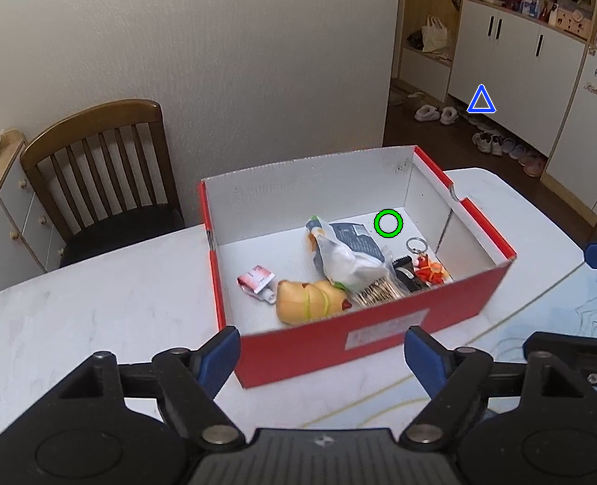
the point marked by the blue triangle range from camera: 2094 millimeters
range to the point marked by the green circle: 485 millimeters
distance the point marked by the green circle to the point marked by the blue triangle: 2237 millimeters
